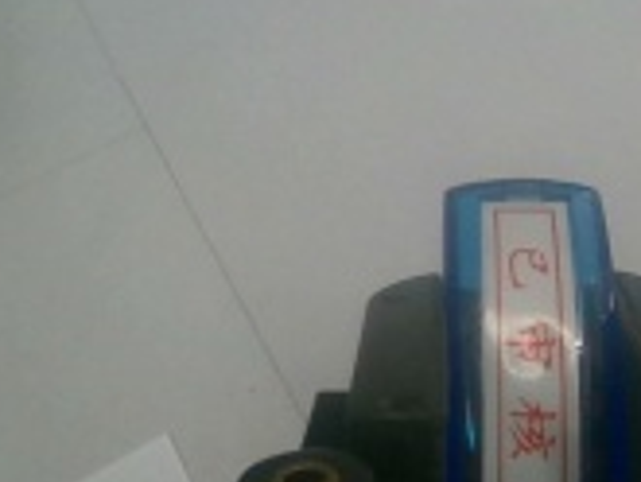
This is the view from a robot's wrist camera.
What's the camera depth reading for pixel (289, 320)?
A: 445 millimetres B: 632 millimetres C: 220 millimetres D: 313 millimetres
=> C
Report the depth value at pixel (25, 382).
A: 226 millimetres B: 84 millimetres C: 138 millimetres
=> A
From the camera, how far is pixel (639, 103)?
A: 901 millimetres B: 235 millimetres C: 460 millimetres D: 120 millimetres
=> B
So how far away from us is pixel (83, 25) in this picture?
A: 535 millimetres B: 291 millimetres
=> B
Straight-line distance, pixel (639, 103) to pixel (289, 320)?
A: 65 millimetres B: 117 millimetres
=> B
Check which of pixel (394, 398) and pixel (635, 246) is farther from the camera.
A: pixel (394, 398) B: pixel (635, 246)
=> B
Estimate the camera's range to pixel (541, 130).
A: 73 millimetres B: 108 millimetres C: 237 millimetres D: 160 millimetres
=> C
How far is pixel (635, 246) away from pixel (541, 130)?
A: 45 millimetres B: 24 millimetres
=> A
